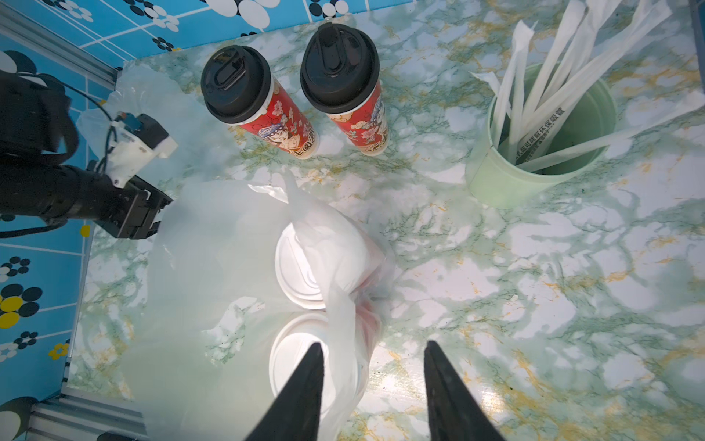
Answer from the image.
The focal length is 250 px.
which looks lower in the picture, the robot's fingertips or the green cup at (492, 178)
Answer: the robot's fingertips
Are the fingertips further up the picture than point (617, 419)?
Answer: yes
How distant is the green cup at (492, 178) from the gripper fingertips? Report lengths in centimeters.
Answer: approximately 24.4 centimetres
